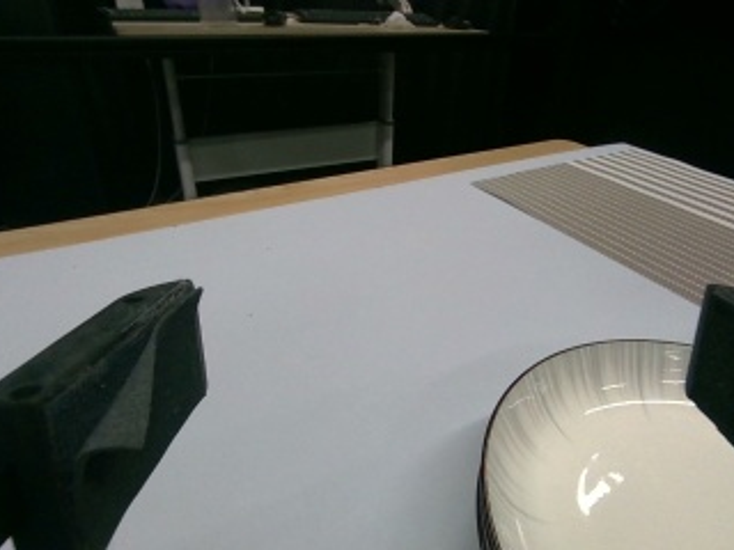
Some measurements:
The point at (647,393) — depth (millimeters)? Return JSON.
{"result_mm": 232}
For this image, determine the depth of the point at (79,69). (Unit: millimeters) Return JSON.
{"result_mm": 1402}
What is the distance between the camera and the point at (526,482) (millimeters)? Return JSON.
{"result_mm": 204}
